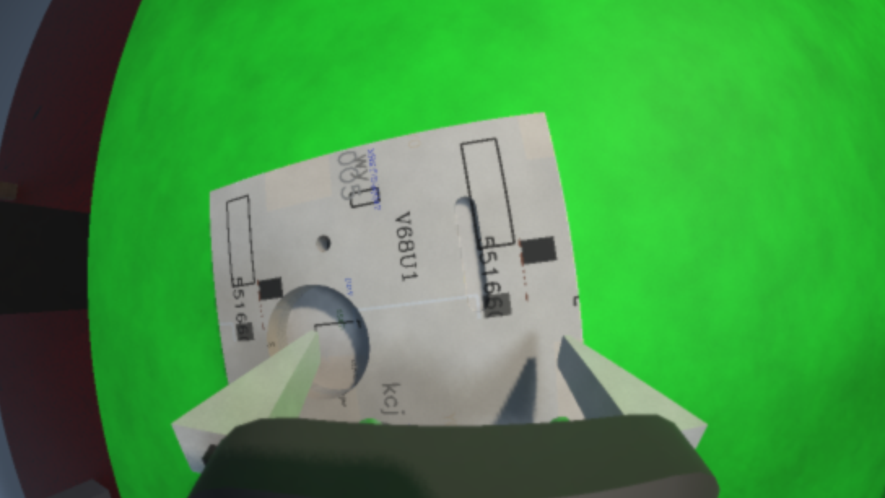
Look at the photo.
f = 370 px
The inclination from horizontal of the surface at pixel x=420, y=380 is 0°.
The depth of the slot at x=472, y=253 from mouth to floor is 0.004 metres.
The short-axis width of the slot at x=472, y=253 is 0.009 metres.
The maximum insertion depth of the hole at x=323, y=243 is 0.011 metres.
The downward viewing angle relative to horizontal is 80°.
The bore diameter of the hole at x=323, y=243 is 0.008 metres.
